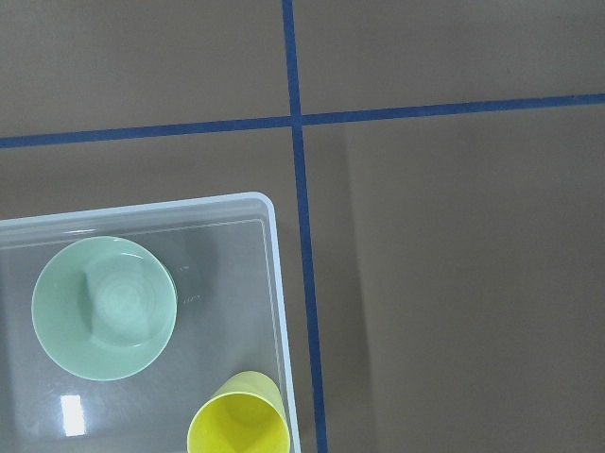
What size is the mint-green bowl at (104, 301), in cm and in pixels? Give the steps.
Physical size ≈ 12.3 cm
Edge pixels: (104, 236), (104, 379)
Size in the image = 379 - 236 = 143 px
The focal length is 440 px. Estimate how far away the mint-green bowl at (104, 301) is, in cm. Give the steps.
Distance = focal length × physical size / size in the image = 440 × 12.3 / 143 = 37.8 cm
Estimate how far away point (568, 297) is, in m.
0.415
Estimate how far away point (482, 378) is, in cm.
41.3
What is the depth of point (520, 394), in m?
0.414
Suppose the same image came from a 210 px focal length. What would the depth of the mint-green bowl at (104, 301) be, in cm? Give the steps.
Distance = focal length × physical size / size in the image = 210 × 12.3 / 143 = 18.1 cm
